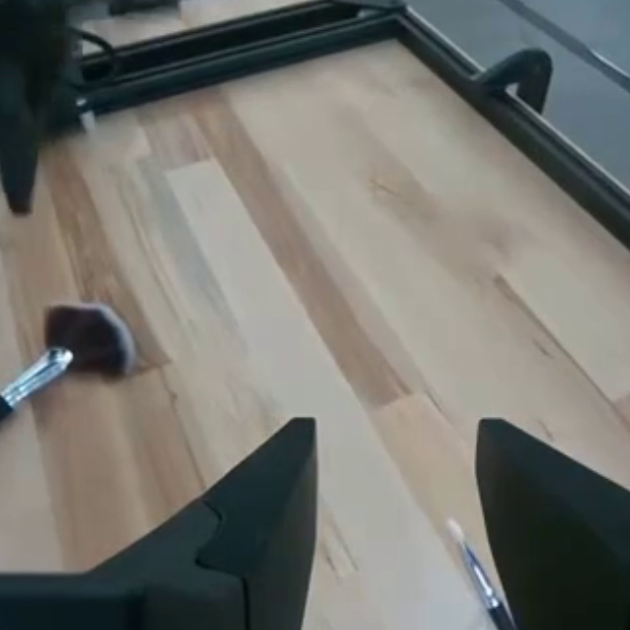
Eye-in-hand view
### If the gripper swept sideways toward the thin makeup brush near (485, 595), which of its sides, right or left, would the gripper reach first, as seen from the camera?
left

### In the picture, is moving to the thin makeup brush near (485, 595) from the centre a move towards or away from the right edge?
towards

